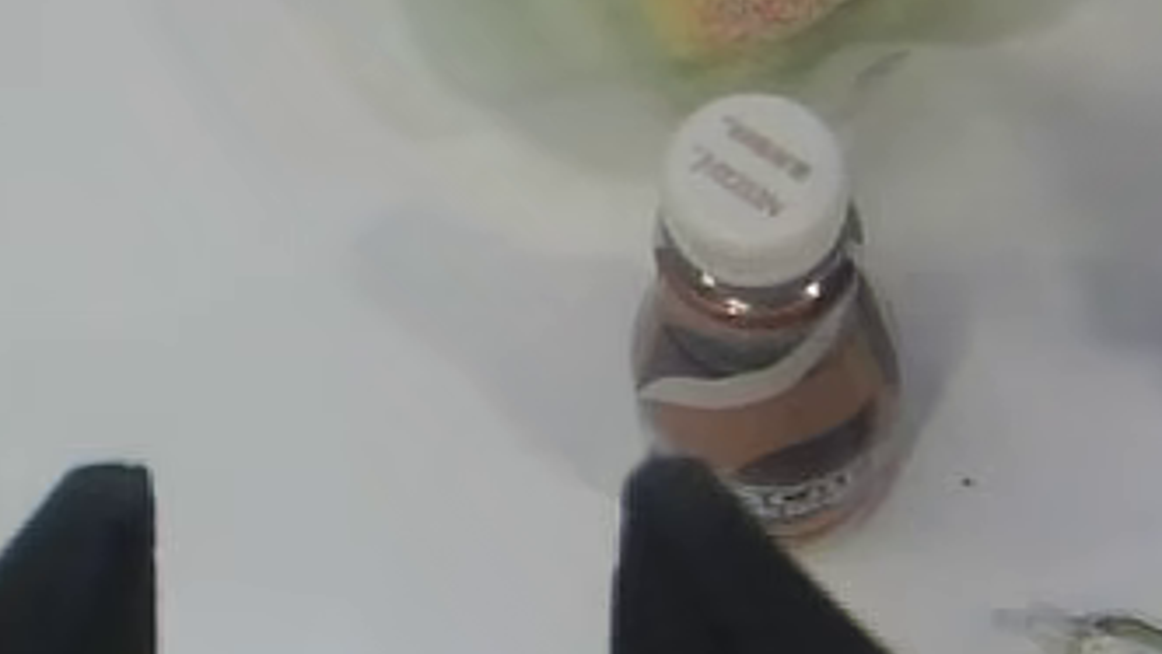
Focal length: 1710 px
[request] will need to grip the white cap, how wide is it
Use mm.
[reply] 31 mm
